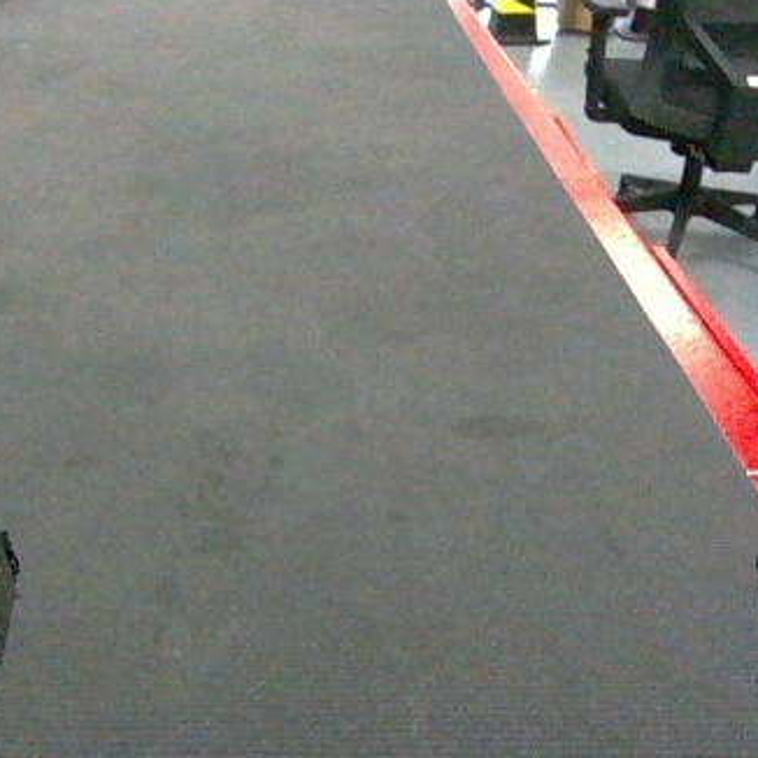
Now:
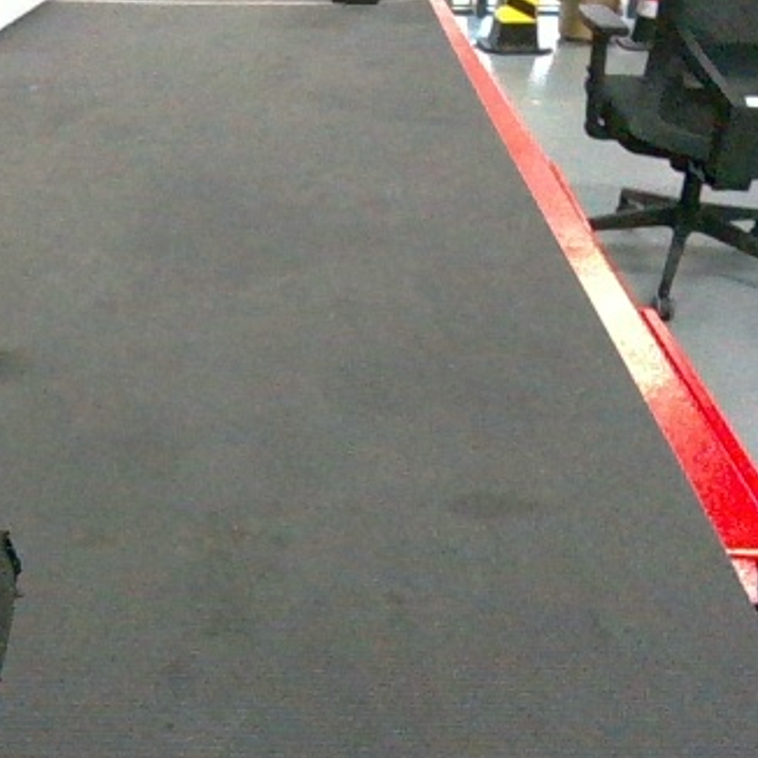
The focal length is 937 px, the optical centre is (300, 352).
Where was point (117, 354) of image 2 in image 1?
[106, 288]
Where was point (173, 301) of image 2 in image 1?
[165, 239]
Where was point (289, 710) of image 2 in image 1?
[284, 624]
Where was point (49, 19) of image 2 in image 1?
out of view
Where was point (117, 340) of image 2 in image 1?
[106, 275]
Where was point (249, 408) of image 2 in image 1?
[244, 337]
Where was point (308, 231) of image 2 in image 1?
[305, 177]
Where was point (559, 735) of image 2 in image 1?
[573, 650]
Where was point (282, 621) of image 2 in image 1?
[277, 539]
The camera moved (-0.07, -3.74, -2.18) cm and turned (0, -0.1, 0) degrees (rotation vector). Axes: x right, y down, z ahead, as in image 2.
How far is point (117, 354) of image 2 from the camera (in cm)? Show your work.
Same point in image 1: (106, 288)
Lens distortion: small
With the camera's turn undone = (106, 288) rotated by (0, 0.1, 0) degrees = (108, 288)
Shift in y = 288 - 354 = -66 px
Pixels from centre = 288 - 352 = -64 px
Depth = (focal length · move down - pixels from centre · move ahead) / shift = (937 · (-3.74) - (-64) · (-2.18)) / (-66) = (-3504.38 - 139.52) / (-66) = -3643.9 / (-66) = 55.2 cm
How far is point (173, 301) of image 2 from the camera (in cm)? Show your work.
Same point in image 1: (165, 239)
Lens distortion: small
With the camera's turn undone = (165, 239) rotated by (0, 0.1, 0) degrees = (167, 239)
Shift in y = 239 - 301 = -62 px
Pixels from centre = 239 - 352 = -113 px
Depth = (focal length · move down - pixels from centre · move ahead) / shift = (937 · (-3.74) - (-113) · (-2.18)) / (-62) = (-3504.38 - 246.34) / (-62) = -3750.72 / (-62) = 60.5 cm
